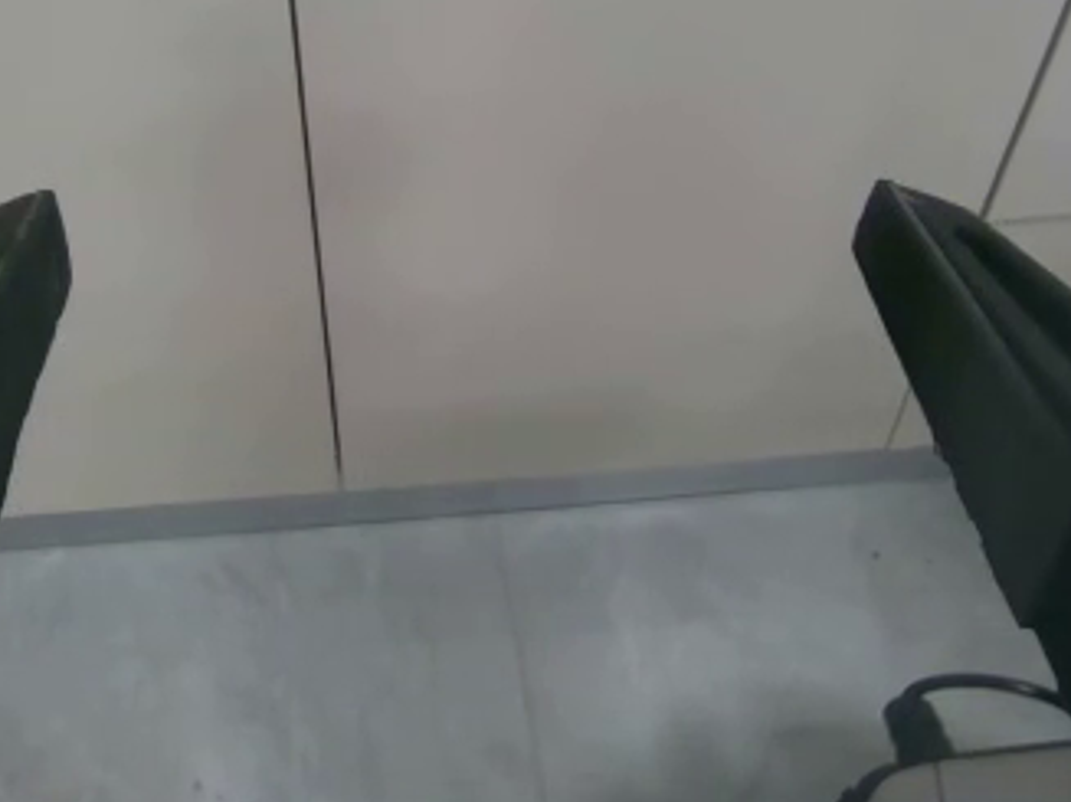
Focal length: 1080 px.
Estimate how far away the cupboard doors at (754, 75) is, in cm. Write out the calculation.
Physical size ≈ 40.1 cm
Opposite edges: (309, 75), (1030, 75)
Apparent size = 1030 − 309 = 721 px
Depth = focal length × physical size ÷ apparent size = 1080 × 40.1 ÷ 721 = 60.1 cm
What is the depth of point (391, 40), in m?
0.547
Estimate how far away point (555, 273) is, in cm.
66.2
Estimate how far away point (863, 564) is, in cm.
84.3
